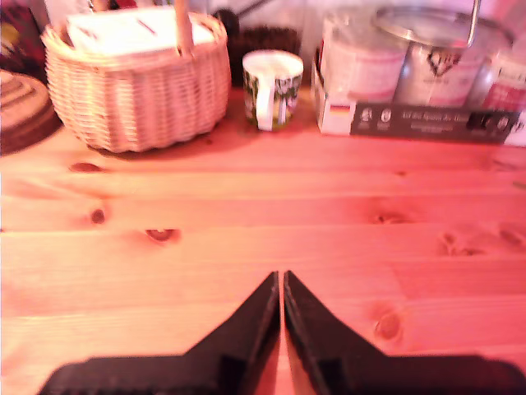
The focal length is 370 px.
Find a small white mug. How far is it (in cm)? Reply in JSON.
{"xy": [273, 90], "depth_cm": 47.9}
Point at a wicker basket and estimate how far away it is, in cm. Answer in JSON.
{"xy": [136, 91], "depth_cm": 40.6}
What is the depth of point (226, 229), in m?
0.38
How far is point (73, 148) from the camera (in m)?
0.47
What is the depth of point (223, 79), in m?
0.48
